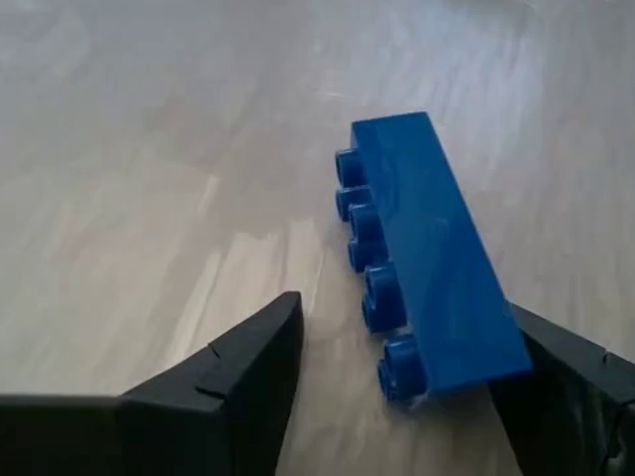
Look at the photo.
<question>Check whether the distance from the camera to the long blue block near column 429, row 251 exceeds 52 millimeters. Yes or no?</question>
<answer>yes</answer>
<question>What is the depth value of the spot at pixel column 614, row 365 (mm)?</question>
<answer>64 millimeters</answer>
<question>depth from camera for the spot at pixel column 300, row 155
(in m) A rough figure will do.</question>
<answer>0.14 meters</answer>
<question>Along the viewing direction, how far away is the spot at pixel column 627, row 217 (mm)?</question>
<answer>122 millimeters</answer>
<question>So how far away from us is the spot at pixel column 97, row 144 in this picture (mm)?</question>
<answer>142 millimeters</answer>
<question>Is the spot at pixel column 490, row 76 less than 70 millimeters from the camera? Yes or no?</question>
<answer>no</answer>
